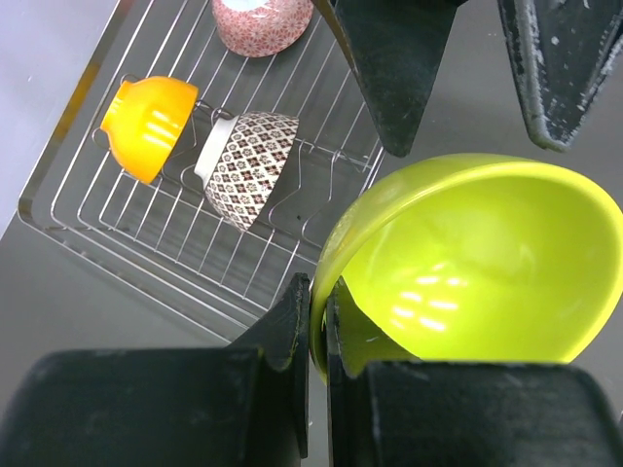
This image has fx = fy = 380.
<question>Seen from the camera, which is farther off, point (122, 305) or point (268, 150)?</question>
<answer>point (122, 305)</answer>
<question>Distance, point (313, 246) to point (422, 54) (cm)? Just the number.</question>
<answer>24.4</answer>
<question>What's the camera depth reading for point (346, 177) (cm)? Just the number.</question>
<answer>40.6</answer>
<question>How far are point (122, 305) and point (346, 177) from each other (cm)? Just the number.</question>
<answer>30.2</answer>
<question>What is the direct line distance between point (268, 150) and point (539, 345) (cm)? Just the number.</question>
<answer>22.6</answer>
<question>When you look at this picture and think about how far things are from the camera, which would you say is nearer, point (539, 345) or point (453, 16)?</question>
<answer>point (539, 345)</answer>
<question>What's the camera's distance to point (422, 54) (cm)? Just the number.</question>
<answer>18.8</answer>
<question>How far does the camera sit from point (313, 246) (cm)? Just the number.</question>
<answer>40.3</answer>
